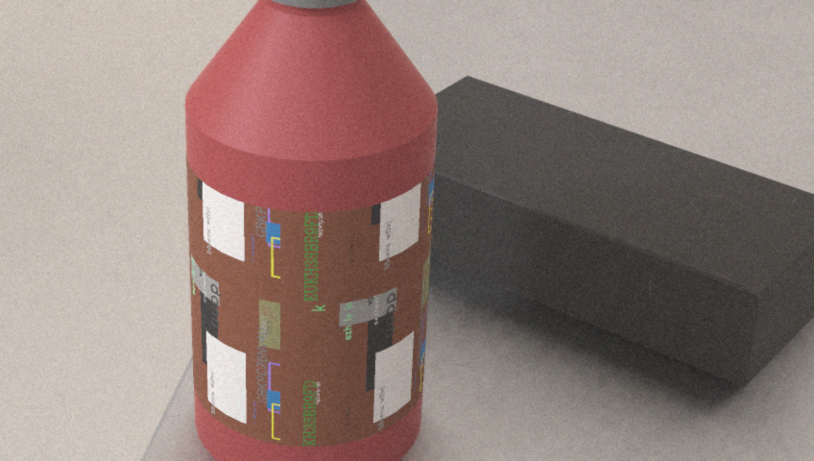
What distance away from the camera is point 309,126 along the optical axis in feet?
1.431

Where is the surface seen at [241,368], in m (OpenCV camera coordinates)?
(-0.046, 0.038, 0.474)

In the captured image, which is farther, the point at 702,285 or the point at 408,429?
the point at 702,285

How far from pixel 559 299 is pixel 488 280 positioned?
0.029 metres

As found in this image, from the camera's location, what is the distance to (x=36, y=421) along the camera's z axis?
1.699 meters

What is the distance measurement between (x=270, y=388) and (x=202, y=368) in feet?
0.088

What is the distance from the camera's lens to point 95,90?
2.338m

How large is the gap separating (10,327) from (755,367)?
4.608 feet

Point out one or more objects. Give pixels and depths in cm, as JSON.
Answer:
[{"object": "box", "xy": [621, 230], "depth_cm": 55.3}]

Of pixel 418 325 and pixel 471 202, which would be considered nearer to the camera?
pixel 418 325

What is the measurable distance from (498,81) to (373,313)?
27.9cm

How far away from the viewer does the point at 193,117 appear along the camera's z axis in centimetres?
45.2

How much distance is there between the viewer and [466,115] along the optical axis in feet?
2.032

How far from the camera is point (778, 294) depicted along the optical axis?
1.761 ft

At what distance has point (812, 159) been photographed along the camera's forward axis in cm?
67.6

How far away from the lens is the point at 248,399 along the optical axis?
1.570 feet

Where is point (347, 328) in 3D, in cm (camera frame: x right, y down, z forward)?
(-1.6, 2.7, 46.4)
